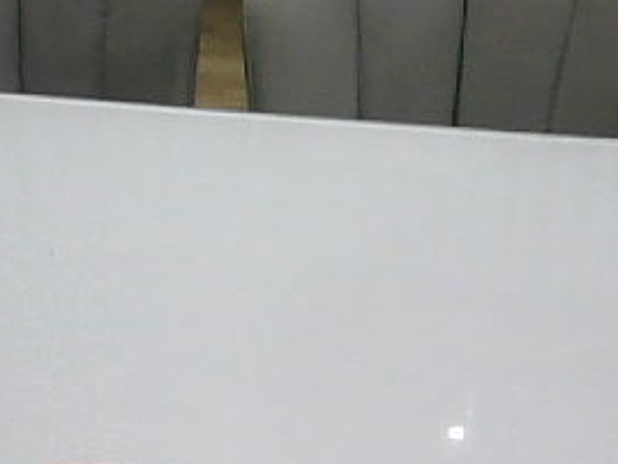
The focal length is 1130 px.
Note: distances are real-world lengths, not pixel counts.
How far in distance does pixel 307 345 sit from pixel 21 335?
152mm

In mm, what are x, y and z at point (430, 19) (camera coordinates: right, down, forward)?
(138, -240, 1309)

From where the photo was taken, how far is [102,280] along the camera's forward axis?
672 mm

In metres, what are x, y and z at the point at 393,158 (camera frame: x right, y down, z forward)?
(0.063, -0.055, 0.848)

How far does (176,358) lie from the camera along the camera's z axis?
600 millimetres

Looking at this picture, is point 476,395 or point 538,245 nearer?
point 476,395

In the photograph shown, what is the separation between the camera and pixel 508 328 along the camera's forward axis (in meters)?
0.63

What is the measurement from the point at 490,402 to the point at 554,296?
0.12 meters

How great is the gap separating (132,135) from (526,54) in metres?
0.57

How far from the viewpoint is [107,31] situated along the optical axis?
1.35m

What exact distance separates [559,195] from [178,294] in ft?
0.96

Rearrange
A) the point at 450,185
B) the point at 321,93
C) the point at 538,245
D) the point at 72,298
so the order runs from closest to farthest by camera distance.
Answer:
the point at 72,298 → the point at 538,245 → the point at 450,185 → the point at 321,93

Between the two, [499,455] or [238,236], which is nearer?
[499,455]

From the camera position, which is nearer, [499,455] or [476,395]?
[499,455]

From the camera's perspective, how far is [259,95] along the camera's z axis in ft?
4.16

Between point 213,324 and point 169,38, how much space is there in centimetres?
70.7

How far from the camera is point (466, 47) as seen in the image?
1315mm

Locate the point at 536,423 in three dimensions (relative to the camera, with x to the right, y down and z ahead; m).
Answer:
(0.113, 0.095, 0.553)

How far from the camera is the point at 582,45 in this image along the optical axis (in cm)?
124.3

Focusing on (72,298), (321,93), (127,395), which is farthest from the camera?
(321,93)

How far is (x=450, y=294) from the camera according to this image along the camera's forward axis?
667mm

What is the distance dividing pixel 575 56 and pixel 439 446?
2.657 ft

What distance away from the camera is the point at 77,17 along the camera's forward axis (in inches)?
54.04
